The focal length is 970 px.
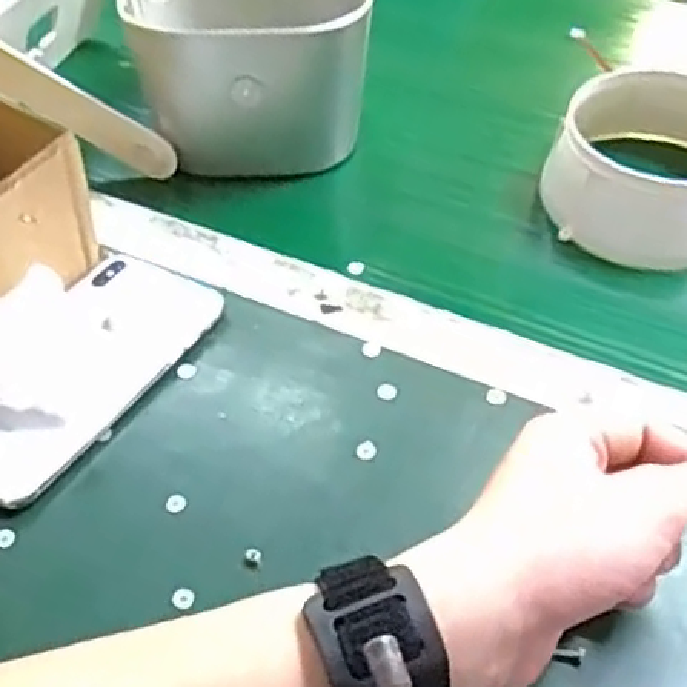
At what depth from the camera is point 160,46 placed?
555 millimetres

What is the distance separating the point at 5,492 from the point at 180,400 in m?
0.091

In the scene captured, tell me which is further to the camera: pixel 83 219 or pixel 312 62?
pixel 312 62

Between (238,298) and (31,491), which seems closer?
(31,491)

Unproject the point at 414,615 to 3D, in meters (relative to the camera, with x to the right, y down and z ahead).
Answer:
(0.021, 0.081, 0.284)

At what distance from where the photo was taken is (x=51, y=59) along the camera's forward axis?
67.7 centimetres

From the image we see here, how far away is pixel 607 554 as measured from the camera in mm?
299

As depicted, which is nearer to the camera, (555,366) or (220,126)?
(555,366)

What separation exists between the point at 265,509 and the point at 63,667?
146 millimetres

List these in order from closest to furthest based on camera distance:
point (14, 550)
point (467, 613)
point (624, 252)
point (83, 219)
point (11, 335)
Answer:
point (467, 613) < point (14, 550) < point (11, 335) < point (83, 219) < point (624, 252)

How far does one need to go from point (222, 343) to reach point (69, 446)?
9.5cm

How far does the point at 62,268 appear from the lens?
49.3cm

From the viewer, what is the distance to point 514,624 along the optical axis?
29.7 cm

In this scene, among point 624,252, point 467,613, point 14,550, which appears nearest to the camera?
point 467,613

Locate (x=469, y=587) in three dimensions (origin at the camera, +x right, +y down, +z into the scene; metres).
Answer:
(0.038, 0.074, 0.292)

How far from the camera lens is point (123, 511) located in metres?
0.414

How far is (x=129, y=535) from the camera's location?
1.331 feet

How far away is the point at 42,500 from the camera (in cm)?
41.7

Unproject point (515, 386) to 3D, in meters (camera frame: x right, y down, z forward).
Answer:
(0.083, 0.021, 0.467)

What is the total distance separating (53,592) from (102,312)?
0.155m

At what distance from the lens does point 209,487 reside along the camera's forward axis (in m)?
0.425

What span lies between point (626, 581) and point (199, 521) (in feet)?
0.610

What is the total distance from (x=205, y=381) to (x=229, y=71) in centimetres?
19.1
